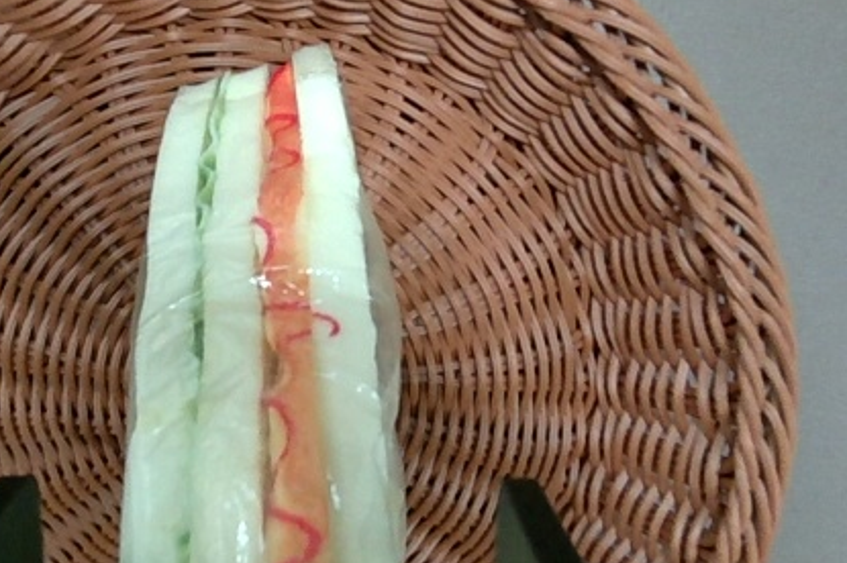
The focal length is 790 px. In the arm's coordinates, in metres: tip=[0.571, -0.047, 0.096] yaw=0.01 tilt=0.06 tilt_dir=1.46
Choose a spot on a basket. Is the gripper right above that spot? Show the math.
Basket: at (574, 229)
Where the gripper would land: (275, 492)
Offset right in the picture ≈ 0.085 m
Offset up in the picture ≈ 0.046 m
Picture right, in the arm's axes = (cos(yaw), sin(yaw)) = (cos(0.01), sin(0.01)) = (1.000, 0.010)
Picture up, in the arm's axes = (-sin(yaw), cos(yaw)) = (-0.010, 1.000)
Move = offset right · picture right + offset up · picture up = 0.085 · (1.000, 0.010) + 0.046 · (-0.010, 1.000) = (0.085, 0.047) m
Target = tip + move = (0.571, -0.047) + (0.085, 0.047) = (0.656, 0.000) m
Distance to move = √(0.085² + 0.047²) = 0.097 m
Lined up (within 0.02 m)? 0.097 ≥ 0.02, so no
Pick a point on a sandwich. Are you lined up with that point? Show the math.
Sandwich: at (268, 392)
Where the gripper would land: (275, 492)
Offset right in the picture ≈ 0.000 m
Offset up in the picture ≈ 0.026 m
Picture right, in the arm's axes = (cos(yaw), sin(yaw)) = (cos(0.01), sin(0.01)) = (1.000, 0.010)
Picture up, in the arm's axes = (-sin(yaw), cos(yaw)) = (-0.010, 1.000)
Move = offset right · picture right + offset up · picture up = 0.000 · (1.000, 0.010) + 0.026 · (-0.010, 1.000) = (0.000, 0.026) m
Target = tip + move = (0.571, -0.047) + (0.000, 0.026) = (0.571, -0.021) m
Distance to move = √(0.000² + 0.026²) = 0.026 m
Lined up (within 0.02 m)? 0.026 ≥ 0.02, so no
